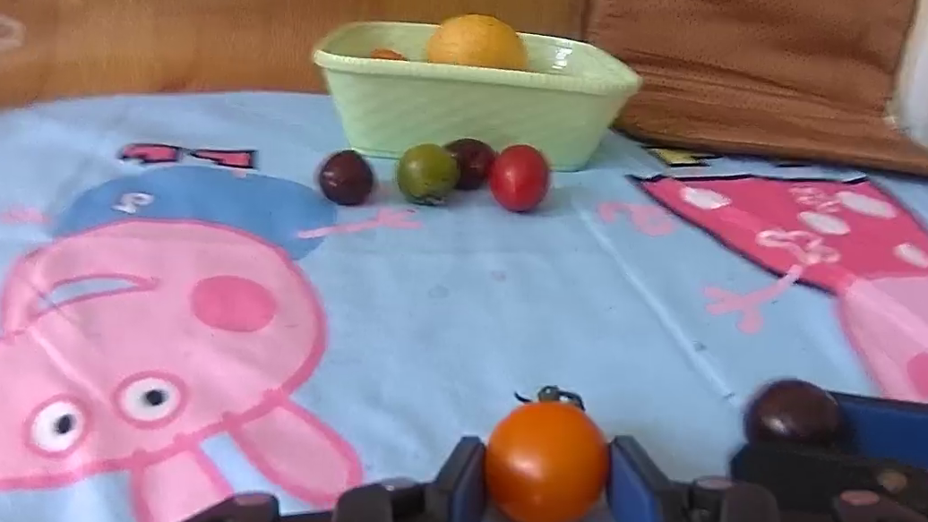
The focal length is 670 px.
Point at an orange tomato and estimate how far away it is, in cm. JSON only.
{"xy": [546, 457], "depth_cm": 13.8}
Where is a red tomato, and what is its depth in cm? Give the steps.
Pixel: (521, 169)
Endpoints: (519, 145), (519, 211)
Size in the image = 211 − 145 = 66 px
Actual size ≈ 2.9 cm
Distance from the camera = focal length × actual size / size in the image = 670 × 2.9 / 66 = 29.4 cm
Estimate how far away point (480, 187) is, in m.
0.307
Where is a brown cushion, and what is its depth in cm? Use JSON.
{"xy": [760, 12], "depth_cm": 52.9}
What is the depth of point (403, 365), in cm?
19.5
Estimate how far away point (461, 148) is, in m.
0.298
